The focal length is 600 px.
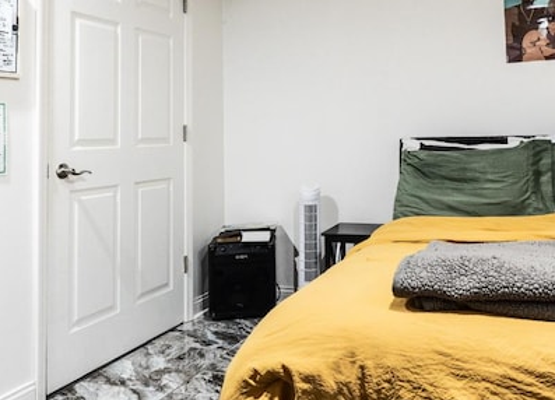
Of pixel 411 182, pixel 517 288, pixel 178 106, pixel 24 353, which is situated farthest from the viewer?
pixel 178 106

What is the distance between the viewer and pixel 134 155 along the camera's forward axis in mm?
3108

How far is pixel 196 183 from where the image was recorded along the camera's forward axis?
144 inches

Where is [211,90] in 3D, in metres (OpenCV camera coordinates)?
(-0.41, -0.70, 3.83)

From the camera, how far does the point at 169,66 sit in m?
3.38

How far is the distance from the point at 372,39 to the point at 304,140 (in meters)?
0.75

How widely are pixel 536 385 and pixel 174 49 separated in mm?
2862

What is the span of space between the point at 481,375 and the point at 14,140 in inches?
78.3

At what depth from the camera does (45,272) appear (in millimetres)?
2548

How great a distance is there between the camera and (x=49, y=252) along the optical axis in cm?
258

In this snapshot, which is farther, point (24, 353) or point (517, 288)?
point (24, 353)

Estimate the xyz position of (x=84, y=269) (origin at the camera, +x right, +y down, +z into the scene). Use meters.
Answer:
(-0.88, 0.32, 2.78)

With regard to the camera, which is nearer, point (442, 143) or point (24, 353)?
point (24, 353)

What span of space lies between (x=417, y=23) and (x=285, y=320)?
2.65 metres

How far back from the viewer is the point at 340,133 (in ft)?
12.2

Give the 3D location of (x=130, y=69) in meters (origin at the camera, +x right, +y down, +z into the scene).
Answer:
(-0.74, -0.66, 3.06)

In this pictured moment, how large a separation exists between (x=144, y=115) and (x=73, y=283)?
3.18ft

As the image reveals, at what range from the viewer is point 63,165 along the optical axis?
2.64m

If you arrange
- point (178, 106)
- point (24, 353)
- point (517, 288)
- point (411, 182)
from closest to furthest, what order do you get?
point (517, 288) → point (24, 353) → point (411, 182) → point (178, 106)

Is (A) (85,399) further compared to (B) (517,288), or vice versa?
(A) (85,399)

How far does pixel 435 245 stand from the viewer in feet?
5.99

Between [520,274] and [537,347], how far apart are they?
0.64 ft

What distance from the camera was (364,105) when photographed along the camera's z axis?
3.64m
